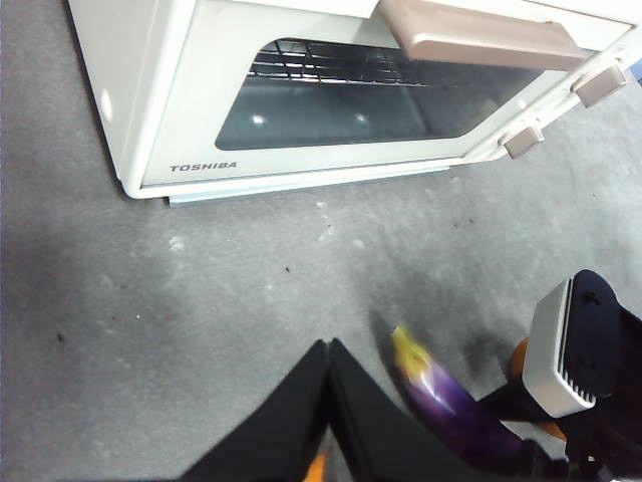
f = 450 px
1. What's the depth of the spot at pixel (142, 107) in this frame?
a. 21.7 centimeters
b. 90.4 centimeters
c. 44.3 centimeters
a.
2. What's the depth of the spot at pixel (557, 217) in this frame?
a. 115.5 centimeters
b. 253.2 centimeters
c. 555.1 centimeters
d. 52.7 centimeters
d.
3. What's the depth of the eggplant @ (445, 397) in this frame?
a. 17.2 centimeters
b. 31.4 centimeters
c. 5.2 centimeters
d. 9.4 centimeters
b.
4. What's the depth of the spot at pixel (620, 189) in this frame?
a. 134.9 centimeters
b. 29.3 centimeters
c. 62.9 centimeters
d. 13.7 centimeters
c.
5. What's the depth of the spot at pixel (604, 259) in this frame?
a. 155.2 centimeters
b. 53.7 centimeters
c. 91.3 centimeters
b.
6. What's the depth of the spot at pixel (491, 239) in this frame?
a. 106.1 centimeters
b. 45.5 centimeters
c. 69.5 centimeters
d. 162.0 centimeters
b.
